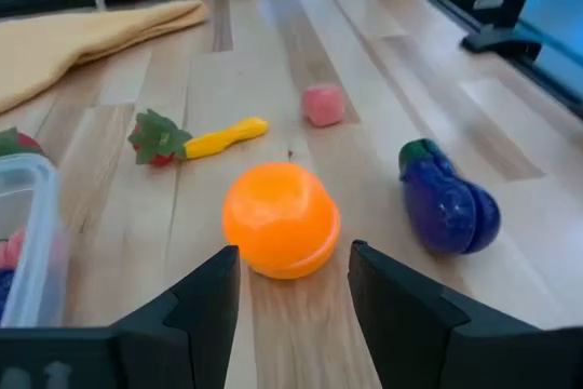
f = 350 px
(1) are the fingers sitting to the right of the small strawberry located at (159, 139)? Yes or no?
Solution: Yes.
(2) Along the horizontal axis of the image, is the orange located at (281, 214) left or right of the small strawberry located at (159, 139)?
Solution: Right.
(3) Compared with the small strawberry located at (159, 139), is the orange located at (281, 214) down or up in the picture?
Solution: Down.
(4) Is the small strawberry located at (159, 139) at a larger or smaller distance from the camera than the orange located at (281, 214)? Say farther or closer.
Solution: Farther.
